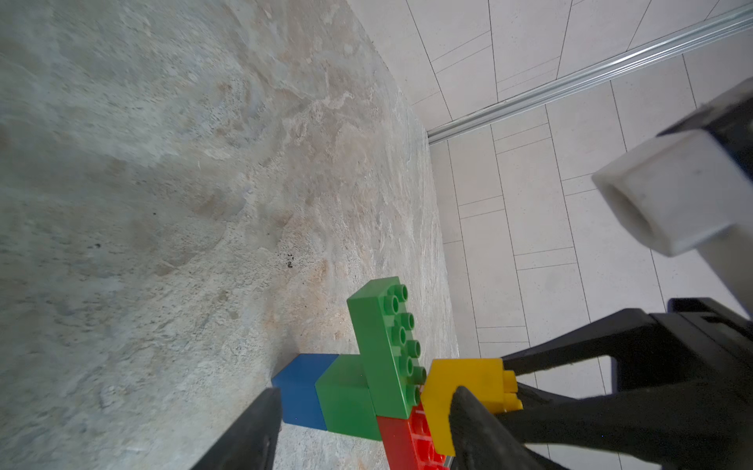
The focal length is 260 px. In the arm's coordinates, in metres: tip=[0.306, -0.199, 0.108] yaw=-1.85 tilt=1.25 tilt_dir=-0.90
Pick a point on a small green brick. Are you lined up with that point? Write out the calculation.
Small green brick: pixel (346, 402)
Where the gripper would land if lowered vertically: (210, 388)
Error right in the picture ≈ 0.045 m
Error up in the picture ≈ -0.008 m
Picture right, in the arm's axes = (cos(yaw), sin(yaw)) = (cos(-1.85), sin(-1.85)) = (-0.276, -0.961)
Picture up, in the arm's axes = (-sin(yaw), cos(yaw)) = (0.961, -0.276)
Move = error right × picture right + error up × picture up = 0.045 × (-0.276, -0.961) + (-0.008) × (0.961, -0.276) = (-0.020, -0.041) m
New position = tip + move = (0.306, -0.199) + (-0.020, -0.041) = (0.286, -0.240) m
Distance to move = √((-0.020)² + (-0.041)²) = 0.046 m
Lined up (within 0.02 m)? 0.046 ≥ 0.02, so no
